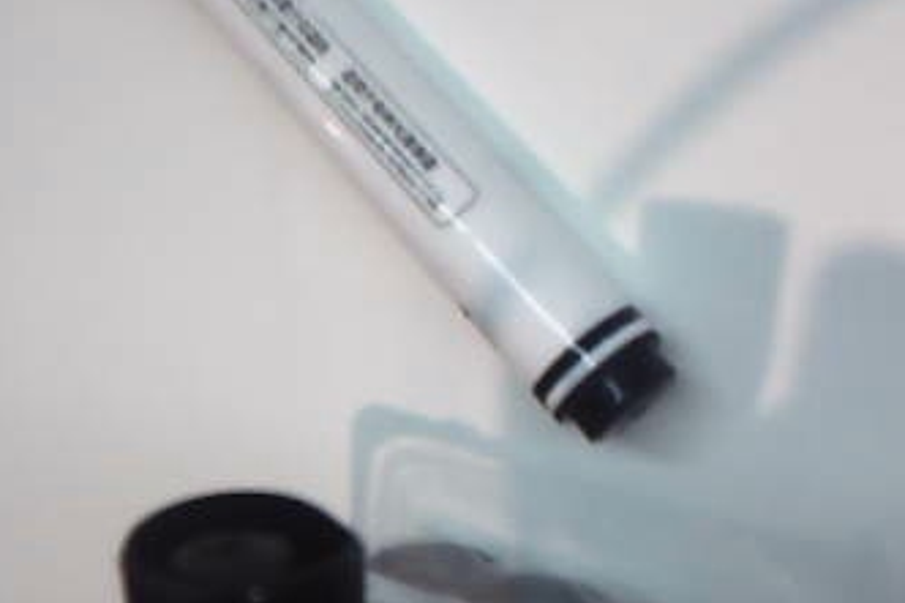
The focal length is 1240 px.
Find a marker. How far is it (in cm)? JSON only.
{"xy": [522, 276], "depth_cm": 13.4}
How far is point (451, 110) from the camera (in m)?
0.143
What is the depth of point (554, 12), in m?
0.139
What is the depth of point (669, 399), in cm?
14.1
